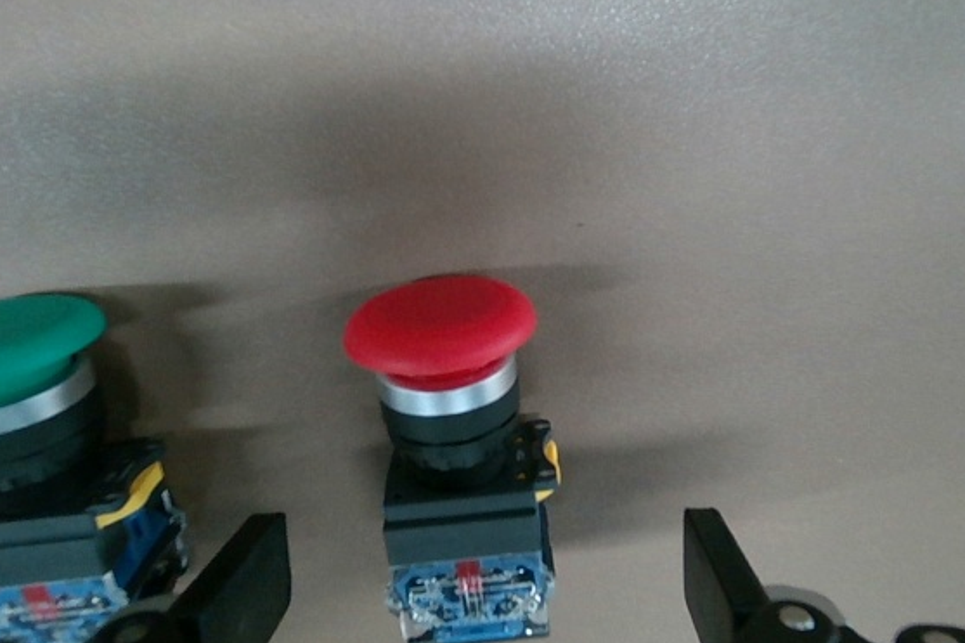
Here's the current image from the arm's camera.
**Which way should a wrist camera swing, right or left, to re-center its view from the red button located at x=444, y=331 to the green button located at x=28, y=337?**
left

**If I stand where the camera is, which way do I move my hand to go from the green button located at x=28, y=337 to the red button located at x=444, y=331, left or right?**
right

